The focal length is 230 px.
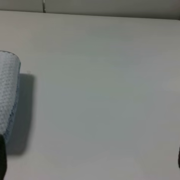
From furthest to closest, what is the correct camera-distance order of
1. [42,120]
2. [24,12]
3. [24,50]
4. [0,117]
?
1. [24,12]
2. [24,50]
3. [42,120]
4. [0,117]

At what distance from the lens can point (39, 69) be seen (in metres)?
0.514

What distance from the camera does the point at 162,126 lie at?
1.434ft

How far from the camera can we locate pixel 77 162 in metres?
0.380

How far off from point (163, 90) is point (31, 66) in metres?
0.297

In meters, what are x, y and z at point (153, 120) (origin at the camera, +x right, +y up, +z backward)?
(0.123, -0.058, -0.445)

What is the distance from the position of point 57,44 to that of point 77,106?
20.0 cm

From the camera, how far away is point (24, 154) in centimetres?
38.4

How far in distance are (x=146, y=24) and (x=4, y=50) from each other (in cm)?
39.1

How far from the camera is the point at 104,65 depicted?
53.7 centimetres

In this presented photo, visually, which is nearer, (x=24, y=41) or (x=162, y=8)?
(x=24, y=41)

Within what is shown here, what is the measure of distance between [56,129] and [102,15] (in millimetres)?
413

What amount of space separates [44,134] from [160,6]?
0.510 m

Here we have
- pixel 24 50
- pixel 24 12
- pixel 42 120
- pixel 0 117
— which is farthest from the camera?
pixel 24 12

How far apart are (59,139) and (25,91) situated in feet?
0.437

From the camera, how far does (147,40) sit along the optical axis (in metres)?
0.609

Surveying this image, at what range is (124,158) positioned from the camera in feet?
1.282

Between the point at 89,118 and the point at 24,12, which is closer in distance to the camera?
the point at 89,118

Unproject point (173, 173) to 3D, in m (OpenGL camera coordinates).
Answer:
(0.136, -0.137, -0.380)

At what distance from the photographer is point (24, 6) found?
65.8cm

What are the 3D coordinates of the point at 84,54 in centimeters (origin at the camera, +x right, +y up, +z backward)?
(-1.3, 8.7, -55.7)

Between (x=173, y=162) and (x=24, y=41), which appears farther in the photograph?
(x=24, y=41)

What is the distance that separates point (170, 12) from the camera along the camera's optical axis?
69.5 cm
